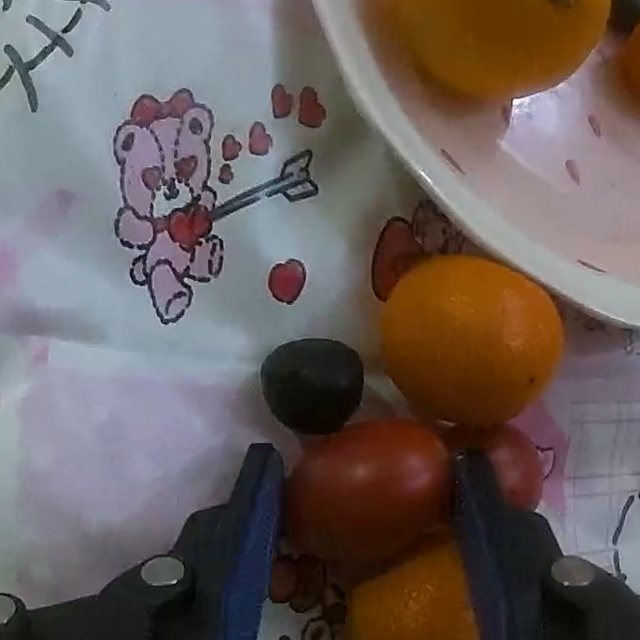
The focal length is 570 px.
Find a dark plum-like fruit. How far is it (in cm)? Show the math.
Pixel: (313, 385)
Edges: (261, 386), (364, 386)
Apparent size = 364 - 261 = 103 px
True size ≈ 2.3 cm
Depth = focal length * true size / apparent size = 570 * 2.3 / 103 = 12.7 cm
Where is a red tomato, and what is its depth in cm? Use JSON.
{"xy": [368, 495], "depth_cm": 10.8}
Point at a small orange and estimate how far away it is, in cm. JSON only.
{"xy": [418, 630], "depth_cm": 10.4}
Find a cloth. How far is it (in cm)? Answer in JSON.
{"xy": [64, 318], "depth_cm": 11.2}
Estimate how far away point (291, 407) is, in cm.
12.2
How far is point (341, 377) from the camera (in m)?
0.12
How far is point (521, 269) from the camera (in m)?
0.13
